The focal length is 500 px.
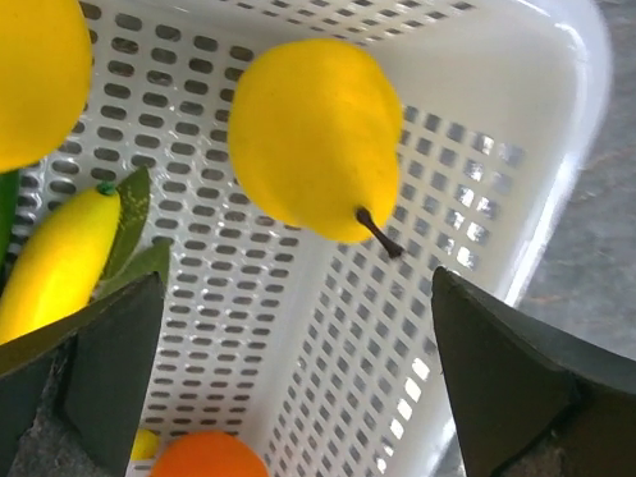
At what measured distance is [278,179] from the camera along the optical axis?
184mm

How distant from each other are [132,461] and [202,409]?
0.052m

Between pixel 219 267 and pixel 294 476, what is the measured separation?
0.411 ft

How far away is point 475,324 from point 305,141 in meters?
0.093

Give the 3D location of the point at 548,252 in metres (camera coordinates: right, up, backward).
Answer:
(0.151, -0.009, -0.334)

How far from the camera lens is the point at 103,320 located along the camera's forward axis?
10.4 centimetres

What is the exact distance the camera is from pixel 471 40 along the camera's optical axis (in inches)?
6.66

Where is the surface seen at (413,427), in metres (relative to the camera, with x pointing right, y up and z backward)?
(0.040, -0.079, -0.213)

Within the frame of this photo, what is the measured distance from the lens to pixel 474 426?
0.116 metres

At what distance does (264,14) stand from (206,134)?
0.060m

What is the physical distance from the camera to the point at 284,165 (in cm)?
18.2

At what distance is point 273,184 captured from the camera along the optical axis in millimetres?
186

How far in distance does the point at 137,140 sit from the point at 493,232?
0.511ft

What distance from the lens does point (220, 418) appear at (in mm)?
303

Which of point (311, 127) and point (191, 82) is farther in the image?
point (191, 82)

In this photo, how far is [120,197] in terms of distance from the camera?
0.726 ft

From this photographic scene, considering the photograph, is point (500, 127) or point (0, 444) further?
point (500, 127)

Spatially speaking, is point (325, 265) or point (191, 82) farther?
point (325, 265)

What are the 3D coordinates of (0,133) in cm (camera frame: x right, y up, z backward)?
(-9.0, 3.0, -13.8)

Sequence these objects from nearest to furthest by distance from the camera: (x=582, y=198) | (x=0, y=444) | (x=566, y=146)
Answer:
(x=0, y=444), (x=566, y=146), (x=582, y=198)

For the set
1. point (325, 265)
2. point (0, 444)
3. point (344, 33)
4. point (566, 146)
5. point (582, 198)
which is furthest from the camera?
point (582, 198)

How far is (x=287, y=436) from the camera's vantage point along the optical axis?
0.289m

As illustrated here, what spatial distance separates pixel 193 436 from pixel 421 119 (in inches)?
8.18
